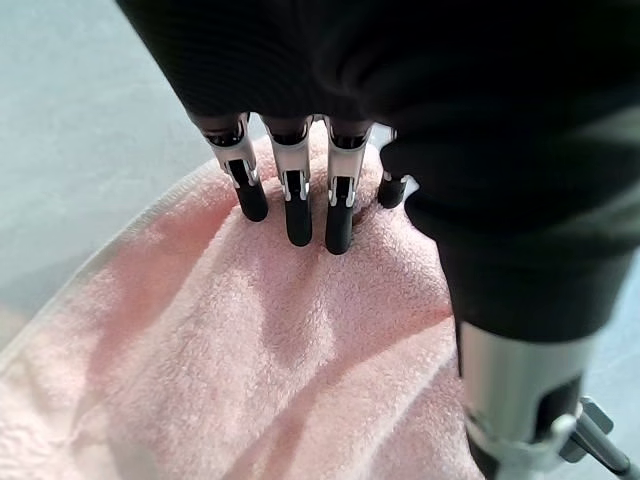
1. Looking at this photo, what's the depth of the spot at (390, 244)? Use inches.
The depth is 6.8 in.
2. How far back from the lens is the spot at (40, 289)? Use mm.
219 mm or so.
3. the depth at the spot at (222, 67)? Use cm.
Approximately 6.2 cm.
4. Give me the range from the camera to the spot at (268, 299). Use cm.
Approximately 16.7 cm.
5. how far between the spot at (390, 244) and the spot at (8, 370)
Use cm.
Roughly 22.0 cm in a straight line.
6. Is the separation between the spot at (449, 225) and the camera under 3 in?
yep
